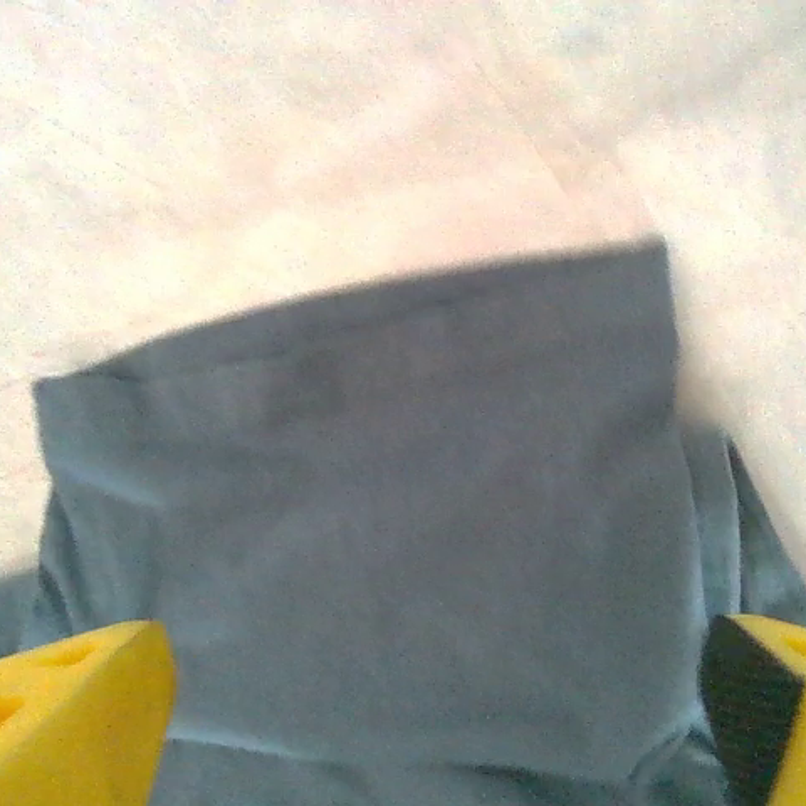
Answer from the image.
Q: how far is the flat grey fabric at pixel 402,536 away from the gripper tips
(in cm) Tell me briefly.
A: 11.1 cm.
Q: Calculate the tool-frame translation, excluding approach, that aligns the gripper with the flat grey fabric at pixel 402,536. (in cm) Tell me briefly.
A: You'd move 1.0 cm to the left and 5.3 cm down.
